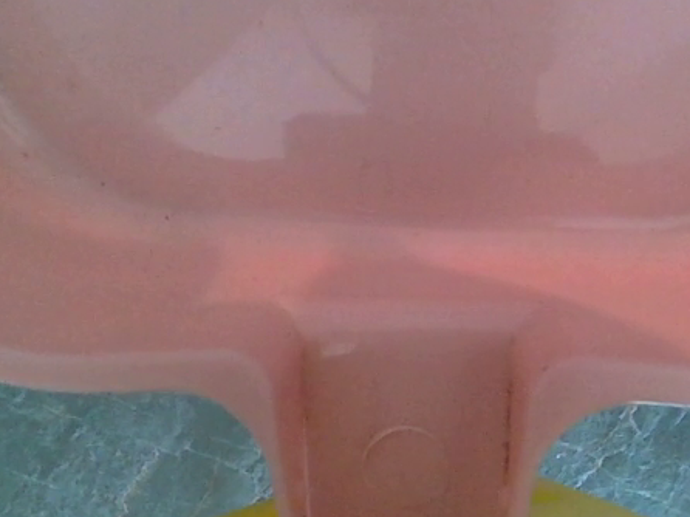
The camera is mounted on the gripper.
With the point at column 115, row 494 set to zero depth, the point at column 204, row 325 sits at -55 mm.
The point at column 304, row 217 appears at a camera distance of 85 mm.
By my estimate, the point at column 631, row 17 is 74 mm from the camera.
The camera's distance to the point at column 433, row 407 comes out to 62 mm.
